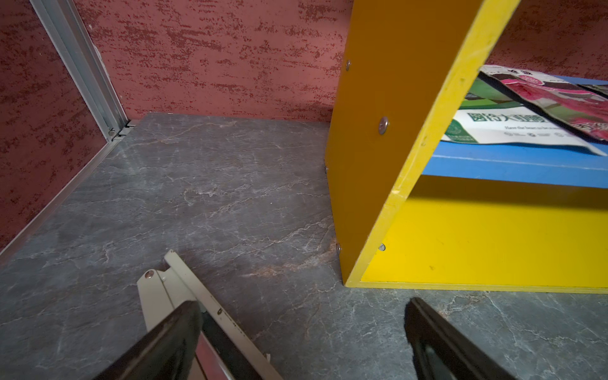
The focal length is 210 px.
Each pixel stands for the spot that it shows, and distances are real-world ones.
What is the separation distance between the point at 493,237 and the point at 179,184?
15.34 inches

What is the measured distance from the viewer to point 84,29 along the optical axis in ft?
1.04

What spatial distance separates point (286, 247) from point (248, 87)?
0.30 m

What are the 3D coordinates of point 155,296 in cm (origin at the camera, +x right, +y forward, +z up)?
(-10.8, 15.7, -7.5)

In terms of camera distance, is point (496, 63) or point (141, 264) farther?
point (496, 63)

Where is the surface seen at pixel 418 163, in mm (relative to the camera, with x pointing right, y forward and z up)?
(60, 110, 12)

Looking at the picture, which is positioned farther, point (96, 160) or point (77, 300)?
point (96, 160)

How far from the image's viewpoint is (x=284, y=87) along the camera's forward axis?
0.40 metres

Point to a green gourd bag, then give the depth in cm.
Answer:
(512, 129), 13.1 cm

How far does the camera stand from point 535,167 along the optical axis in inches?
4.52

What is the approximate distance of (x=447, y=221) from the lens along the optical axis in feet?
0.85

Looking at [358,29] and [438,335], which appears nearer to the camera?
[438,335]

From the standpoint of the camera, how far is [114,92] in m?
0.37

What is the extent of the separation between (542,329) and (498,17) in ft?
0.85

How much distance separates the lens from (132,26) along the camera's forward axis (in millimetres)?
324

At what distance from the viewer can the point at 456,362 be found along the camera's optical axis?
65 millimetres

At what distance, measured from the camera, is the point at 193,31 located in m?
0.34

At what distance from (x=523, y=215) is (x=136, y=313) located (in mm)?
446
